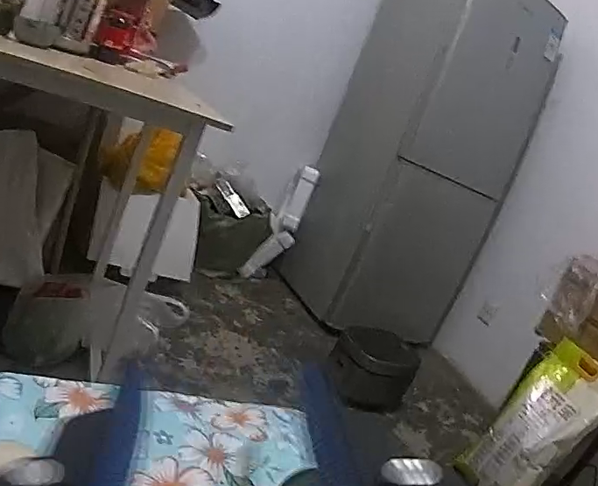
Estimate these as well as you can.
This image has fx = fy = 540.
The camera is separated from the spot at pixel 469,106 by 197.0 centimeters.
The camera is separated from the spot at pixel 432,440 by 167.3 centimeters.
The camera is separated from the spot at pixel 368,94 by 223.5 centimeters.
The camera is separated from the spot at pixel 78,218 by 164.5 centimeters.
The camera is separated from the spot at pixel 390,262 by 212.4 centimeters.
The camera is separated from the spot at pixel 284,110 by 234.0 centimeters.
